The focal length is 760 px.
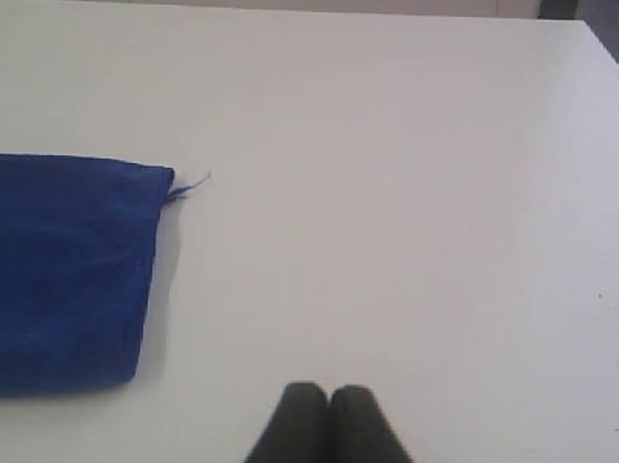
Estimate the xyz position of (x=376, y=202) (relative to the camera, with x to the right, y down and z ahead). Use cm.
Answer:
(4.1, -1.8, 45.8)

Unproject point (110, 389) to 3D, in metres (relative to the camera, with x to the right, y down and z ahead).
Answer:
(-0.086, 0.069, 0.332)

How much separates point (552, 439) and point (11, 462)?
0.718ft

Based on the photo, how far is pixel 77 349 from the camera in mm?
337

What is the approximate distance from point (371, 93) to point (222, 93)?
11.3cm

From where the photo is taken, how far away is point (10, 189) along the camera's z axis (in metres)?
0.431

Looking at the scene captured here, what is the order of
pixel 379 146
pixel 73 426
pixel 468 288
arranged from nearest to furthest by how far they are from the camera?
pixel 73 426, pixel 468 288, pixel 379 146

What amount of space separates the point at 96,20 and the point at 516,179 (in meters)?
0.402

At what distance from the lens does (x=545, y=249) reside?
425 millimetres

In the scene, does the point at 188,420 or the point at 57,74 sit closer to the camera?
the point at 188,420

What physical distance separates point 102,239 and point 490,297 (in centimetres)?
20.4

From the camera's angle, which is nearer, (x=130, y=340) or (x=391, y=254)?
(x=130, y=340)

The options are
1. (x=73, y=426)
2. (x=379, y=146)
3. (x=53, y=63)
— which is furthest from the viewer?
(x=53, y=63)

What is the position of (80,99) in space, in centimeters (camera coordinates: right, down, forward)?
(-16.4, -9.5, 55.1)

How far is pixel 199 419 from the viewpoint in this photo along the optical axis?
0.320 metres

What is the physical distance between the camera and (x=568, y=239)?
17.07 inches

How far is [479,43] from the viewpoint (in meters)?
0.668

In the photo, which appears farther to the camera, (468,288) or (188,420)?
(468,288)

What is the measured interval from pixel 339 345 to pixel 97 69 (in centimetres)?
34.4

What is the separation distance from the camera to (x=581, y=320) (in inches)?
14.89

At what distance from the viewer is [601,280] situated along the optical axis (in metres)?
0.405

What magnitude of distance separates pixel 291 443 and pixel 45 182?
0.379 meters

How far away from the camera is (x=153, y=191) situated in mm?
439
